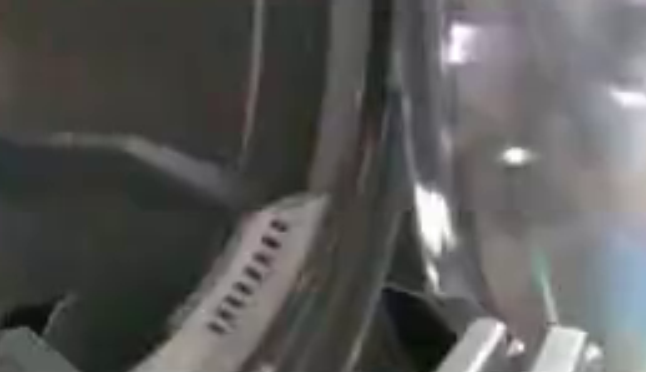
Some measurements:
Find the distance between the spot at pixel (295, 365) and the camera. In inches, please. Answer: Its depth is about 17.3 inches.
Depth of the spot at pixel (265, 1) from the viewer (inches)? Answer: Somewhere near 26.3 inches.
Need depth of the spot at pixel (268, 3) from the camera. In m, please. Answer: Close to 0.668 metres.
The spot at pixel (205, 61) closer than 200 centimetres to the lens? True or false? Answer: True
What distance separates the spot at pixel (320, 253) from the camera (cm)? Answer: I'd say 46.8 centimetres.
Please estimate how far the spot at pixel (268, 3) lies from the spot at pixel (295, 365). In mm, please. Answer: Straight line: 335 millimetres.
